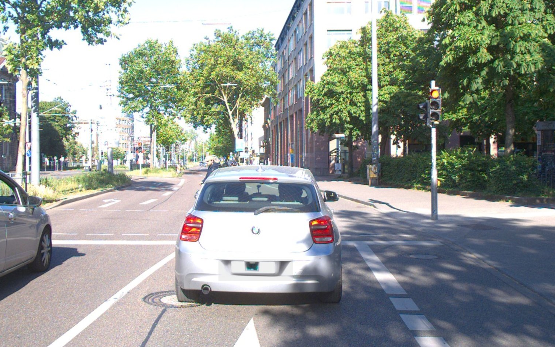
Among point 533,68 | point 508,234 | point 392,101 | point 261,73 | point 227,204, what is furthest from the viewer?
point 261,73

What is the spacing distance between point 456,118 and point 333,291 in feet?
149

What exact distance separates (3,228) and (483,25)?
62.3ft

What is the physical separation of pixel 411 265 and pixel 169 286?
143 inches

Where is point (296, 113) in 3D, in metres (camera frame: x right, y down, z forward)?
(2.45, -7.33, 75.60)

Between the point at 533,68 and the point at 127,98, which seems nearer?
the point at 533,68

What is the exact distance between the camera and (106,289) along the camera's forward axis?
684 centimetres

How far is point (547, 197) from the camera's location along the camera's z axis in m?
18.8

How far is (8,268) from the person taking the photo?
657 cm

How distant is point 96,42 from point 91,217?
6804 millimetres

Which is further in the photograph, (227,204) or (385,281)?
(385,281)

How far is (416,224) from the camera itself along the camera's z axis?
14.8 metres

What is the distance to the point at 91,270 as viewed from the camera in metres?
8.00

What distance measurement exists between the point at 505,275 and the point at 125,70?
56.4m

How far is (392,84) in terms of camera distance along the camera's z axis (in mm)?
38930

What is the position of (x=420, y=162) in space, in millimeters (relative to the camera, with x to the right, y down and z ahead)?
(6915, -498, 28737)

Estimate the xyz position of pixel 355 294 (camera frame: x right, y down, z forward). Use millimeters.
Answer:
(764, 1134, 5846)

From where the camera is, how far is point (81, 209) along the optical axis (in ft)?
58.0

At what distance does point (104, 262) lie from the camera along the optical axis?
858cm

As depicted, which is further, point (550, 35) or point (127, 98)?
point (127, 98)

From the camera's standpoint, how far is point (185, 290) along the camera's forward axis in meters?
5.87

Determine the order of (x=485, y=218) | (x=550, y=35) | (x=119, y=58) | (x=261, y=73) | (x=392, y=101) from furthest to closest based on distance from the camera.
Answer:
(x=261, y=73) → (x=119, y=58) → (x=392, y=101) → (x=550, y=35) → (x=485, y=218)

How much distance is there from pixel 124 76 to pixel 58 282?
5291 cm
